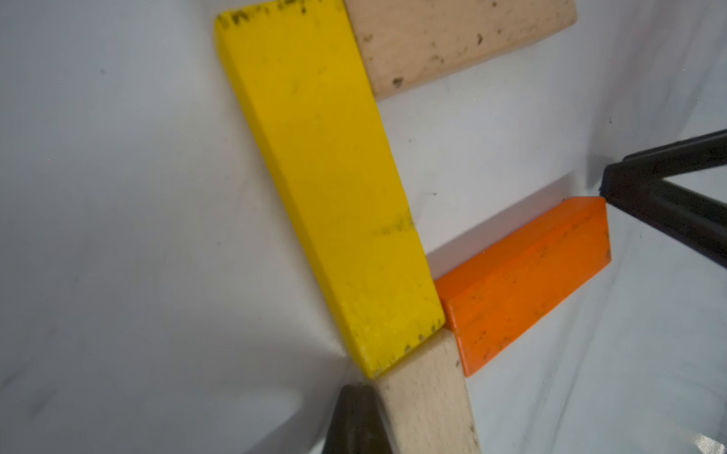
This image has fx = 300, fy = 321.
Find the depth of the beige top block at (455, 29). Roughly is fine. 8 cm.
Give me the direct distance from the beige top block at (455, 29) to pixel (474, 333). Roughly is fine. 9 cm.
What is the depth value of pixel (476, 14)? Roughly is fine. 9 cm.
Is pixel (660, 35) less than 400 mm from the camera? Yes.
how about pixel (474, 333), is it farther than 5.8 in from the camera No.
